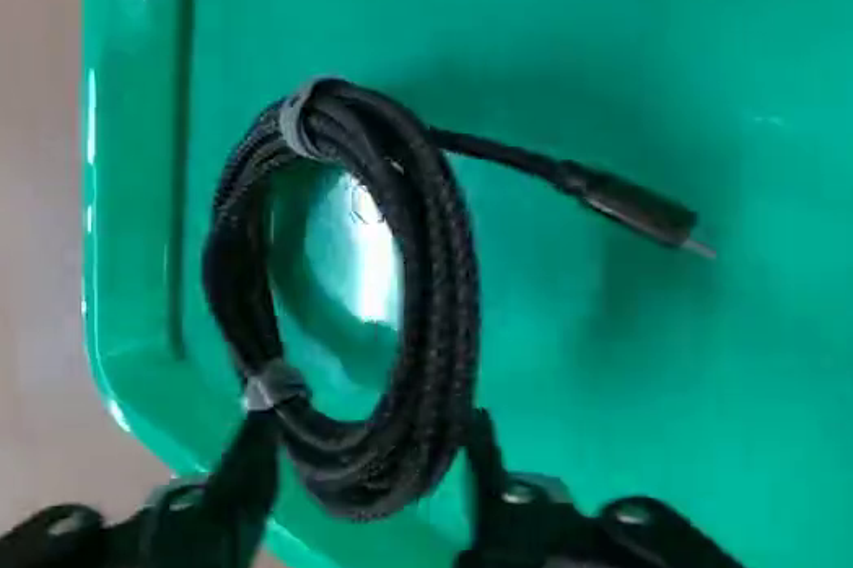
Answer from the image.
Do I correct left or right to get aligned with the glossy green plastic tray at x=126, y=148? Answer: Pretty sure it's left.
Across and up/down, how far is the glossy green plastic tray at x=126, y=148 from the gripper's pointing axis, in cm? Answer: Shift 11.0 centimeters left and 6.9 centimeters up.
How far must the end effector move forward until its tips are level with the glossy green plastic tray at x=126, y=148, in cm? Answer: 11.9 centimeters more.
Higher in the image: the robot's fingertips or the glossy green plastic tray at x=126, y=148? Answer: In the image, the glossy green plastic tray at x=126, y=148 appears higher than the robot's fingertips.
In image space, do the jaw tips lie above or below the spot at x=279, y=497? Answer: The jaw tips appear above the spot at x=279, y=497 in the 2D image.
